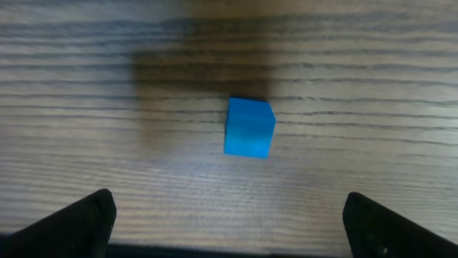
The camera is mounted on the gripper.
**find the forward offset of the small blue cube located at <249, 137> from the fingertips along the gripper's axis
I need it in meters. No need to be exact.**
0.05 meters forward.

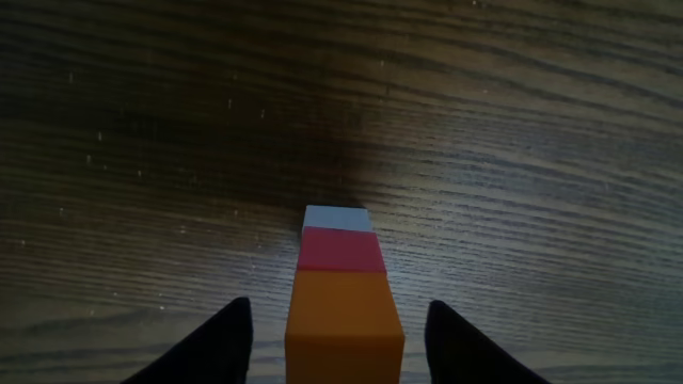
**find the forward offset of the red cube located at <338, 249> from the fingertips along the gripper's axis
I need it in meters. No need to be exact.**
0.02 meters forward.

